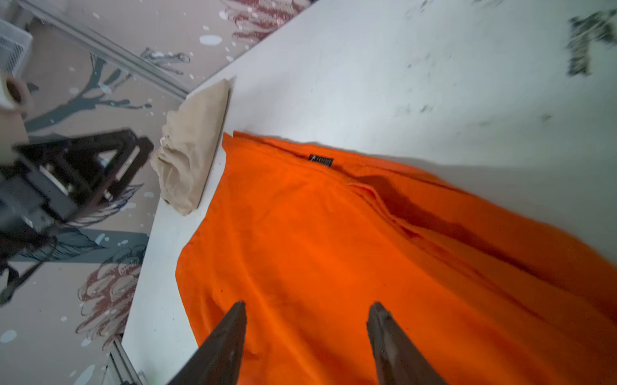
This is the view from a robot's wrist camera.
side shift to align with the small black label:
Right by 0.028 m
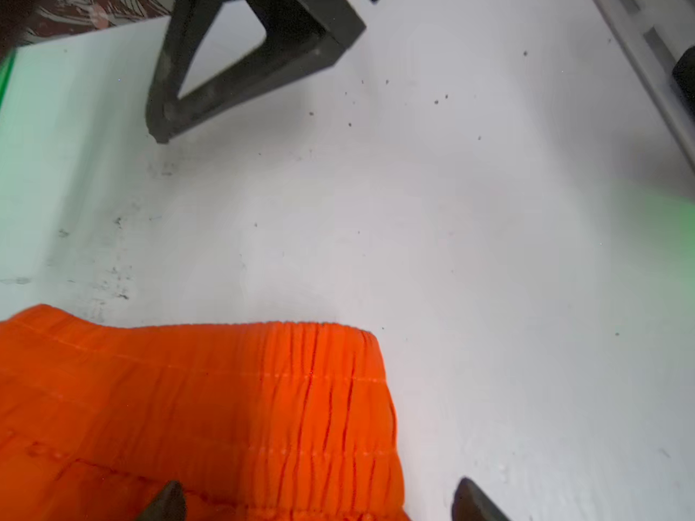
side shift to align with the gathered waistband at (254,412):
Left by 0.021 m
